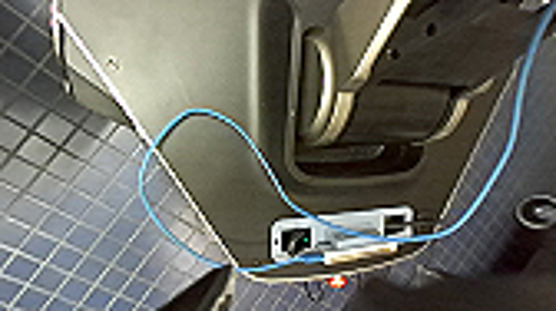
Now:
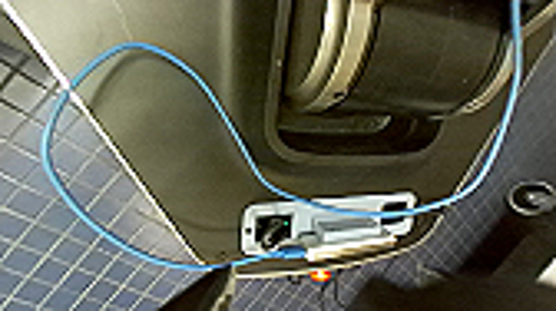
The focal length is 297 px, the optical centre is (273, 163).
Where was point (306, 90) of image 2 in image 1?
[313, 131]
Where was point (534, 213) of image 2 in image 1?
[543, 226]
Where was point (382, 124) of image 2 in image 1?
[377, 151]
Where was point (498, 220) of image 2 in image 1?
[510, 236]
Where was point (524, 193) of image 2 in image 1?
[532, 208]
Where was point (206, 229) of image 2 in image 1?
[244, 241]
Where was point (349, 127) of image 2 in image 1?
[351, 155]
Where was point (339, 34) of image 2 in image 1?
[333, 92]
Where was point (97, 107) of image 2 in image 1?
[167, 152]
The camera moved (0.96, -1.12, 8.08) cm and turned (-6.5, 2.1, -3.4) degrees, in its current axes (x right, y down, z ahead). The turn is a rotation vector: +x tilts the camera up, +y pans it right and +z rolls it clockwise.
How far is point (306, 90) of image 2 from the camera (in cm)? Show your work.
Same point in image 1: (313, 131)
Lens distortion: small
With the camera's turn undone = (313, 131) rotated by (6.5, -2.1, 3.4) degrees = (305, 99)
Disparity in y = 99 - 90 = 9 px, too small to triangulate
Estimated depth ≈ 20.9 cm
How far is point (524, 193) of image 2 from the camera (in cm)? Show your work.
Same point in image 1: (532, 208)
Lens distortion: small
With the camera's turn undone = (532, 208) rotated by (6.5, -2.1, 3.4) degrees = (508, 187)
Disparity in x = 508 - 524 = -16 px
Pixels from centre = 508 - 273 = 235 px
Depth = (focal length × move right - pixels from centre × move ahead) / disparity = (297 × 0.96 - 235 × 8.08) / (-16) = (285.12 - 1898.8) / (-16) = -1613.68 / (-16) = 100.9 cm
